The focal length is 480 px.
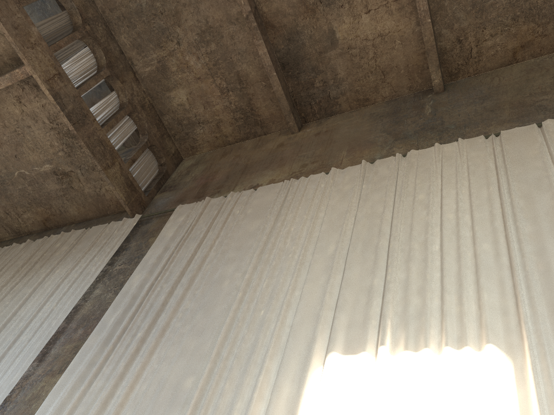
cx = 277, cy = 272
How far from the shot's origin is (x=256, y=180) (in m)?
9.86

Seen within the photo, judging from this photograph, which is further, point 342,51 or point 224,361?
point 342,51

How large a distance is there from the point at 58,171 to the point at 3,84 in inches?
90.5

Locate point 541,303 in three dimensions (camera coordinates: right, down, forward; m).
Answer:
(2.61, 0.31, 4.69)

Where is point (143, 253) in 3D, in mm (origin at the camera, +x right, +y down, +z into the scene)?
(-2621, -365, 9344)

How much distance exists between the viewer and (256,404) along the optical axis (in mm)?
5101

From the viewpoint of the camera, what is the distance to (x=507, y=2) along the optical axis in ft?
28.3

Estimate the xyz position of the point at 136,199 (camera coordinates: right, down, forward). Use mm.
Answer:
(-3197, -1636, 10785)

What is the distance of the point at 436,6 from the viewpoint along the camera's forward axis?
891cm

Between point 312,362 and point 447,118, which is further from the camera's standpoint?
point 447,118

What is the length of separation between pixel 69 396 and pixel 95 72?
7507 millimetres

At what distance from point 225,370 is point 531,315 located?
11.1 feet

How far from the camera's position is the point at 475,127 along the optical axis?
8027 mm

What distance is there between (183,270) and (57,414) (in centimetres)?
280

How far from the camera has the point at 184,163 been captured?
12.4 meters

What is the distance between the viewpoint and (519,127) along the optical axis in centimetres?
722

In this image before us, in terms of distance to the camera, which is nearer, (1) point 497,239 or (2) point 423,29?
(1) point 497,239

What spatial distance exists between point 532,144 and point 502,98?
2.13 meters

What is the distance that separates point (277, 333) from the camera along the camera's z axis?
5.79 m

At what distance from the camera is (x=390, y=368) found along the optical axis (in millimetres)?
4837

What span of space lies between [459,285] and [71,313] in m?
6.69

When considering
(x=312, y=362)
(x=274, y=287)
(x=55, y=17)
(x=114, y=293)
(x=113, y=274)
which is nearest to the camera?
(x=312, y=362)

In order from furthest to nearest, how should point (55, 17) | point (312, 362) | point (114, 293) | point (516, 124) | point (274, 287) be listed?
point (55, 17) → point (114, 293) → point (516, 124) → point (274, 287) → point (312, 362)
